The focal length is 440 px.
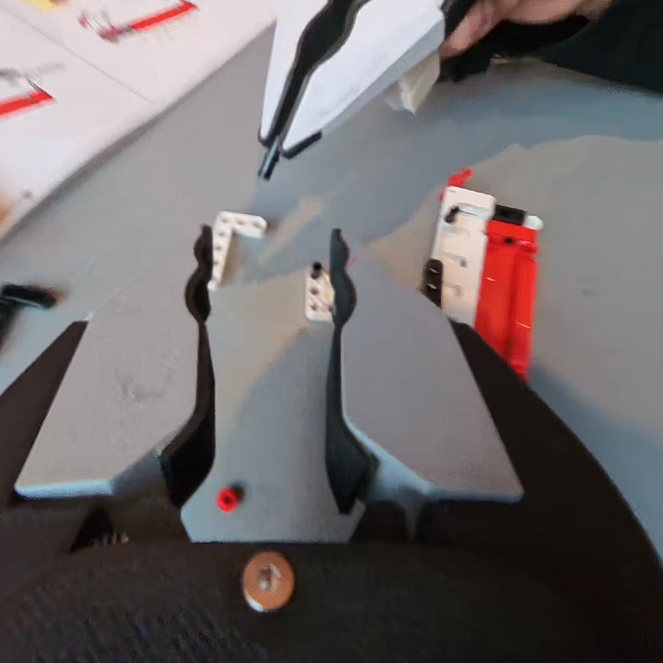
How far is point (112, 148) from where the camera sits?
214 mm

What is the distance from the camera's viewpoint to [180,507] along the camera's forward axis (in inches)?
3.01

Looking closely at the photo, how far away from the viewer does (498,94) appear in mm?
269

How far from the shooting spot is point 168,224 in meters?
0.21

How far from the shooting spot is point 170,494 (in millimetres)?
72

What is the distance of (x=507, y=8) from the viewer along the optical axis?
15.5 cm

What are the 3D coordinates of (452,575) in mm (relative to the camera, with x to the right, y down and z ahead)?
(12, 27, 57)

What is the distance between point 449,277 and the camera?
214 mm

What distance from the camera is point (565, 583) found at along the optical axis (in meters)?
0.06

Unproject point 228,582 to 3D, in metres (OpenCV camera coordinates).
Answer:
(-0.013, 0.028, 0.053)

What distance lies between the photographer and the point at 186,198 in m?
0.21
